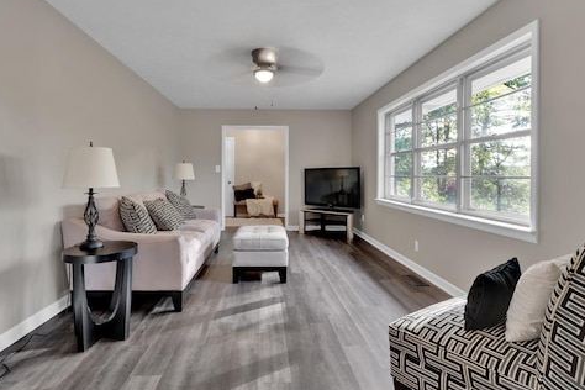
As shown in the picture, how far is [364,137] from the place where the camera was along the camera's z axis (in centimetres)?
607

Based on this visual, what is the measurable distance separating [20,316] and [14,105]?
4.71ft

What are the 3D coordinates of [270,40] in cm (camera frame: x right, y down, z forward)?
(-21, -148, 316)

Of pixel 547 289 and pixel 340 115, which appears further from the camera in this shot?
pixel 340 115

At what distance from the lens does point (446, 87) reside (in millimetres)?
3581

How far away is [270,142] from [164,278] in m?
7.11

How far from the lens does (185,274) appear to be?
9.50 feet

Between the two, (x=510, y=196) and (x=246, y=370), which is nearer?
(x=246, y=370)

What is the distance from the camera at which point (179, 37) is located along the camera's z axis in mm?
3073

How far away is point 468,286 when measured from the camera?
10.2 ft

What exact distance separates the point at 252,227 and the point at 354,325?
1796mm

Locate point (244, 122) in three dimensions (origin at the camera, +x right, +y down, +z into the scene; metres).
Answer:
(-0.95, -1.43, 6.61)

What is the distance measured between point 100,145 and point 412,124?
3.61m

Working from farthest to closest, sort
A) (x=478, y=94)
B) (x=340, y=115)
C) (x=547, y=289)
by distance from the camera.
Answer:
(x=340, y=115) > (x=478, y=94) > (x=547, y=289)

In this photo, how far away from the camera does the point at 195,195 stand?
6.70 metres

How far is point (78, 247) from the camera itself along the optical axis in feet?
7.61

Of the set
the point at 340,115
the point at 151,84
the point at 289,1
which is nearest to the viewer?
the point at 289,1

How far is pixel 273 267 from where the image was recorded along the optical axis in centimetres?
358

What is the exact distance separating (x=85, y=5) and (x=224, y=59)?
1490 millimetres

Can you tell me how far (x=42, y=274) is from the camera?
2.52m

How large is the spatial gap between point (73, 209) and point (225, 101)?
3.55m

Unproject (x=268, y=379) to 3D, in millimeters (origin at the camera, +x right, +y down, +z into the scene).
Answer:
(-142, 1011, 1966)

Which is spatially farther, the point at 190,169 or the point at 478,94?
the point at 190,169
